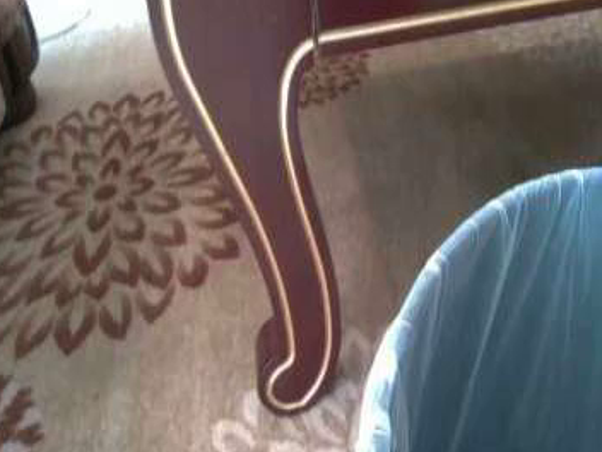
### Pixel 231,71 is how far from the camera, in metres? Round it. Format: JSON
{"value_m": 0.47}

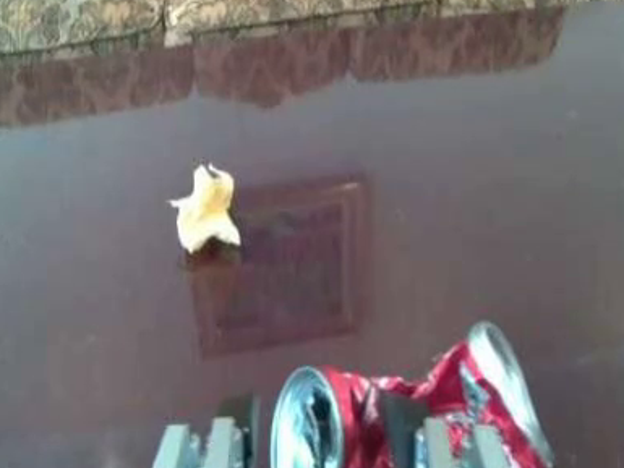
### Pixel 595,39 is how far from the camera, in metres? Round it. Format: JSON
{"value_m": 0.70}

